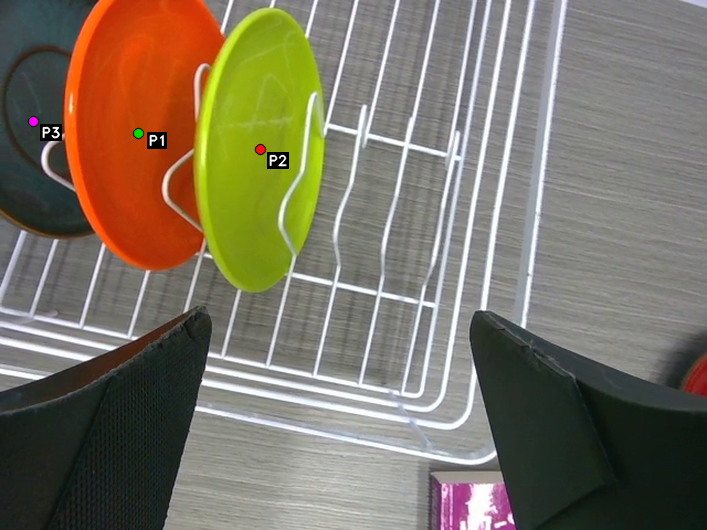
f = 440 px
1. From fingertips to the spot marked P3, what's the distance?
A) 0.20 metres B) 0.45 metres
A)
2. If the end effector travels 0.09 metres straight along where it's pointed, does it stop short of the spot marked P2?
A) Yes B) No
A)
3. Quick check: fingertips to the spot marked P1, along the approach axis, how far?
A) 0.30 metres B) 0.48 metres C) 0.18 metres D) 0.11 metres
D)
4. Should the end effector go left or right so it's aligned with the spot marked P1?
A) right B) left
B)
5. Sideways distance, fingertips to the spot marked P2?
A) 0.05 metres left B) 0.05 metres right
A)
